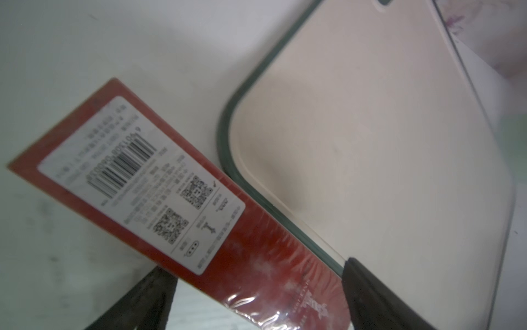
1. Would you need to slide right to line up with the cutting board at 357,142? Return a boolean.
true
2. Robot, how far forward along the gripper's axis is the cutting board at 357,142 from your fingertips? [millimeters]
approximately 68 mm
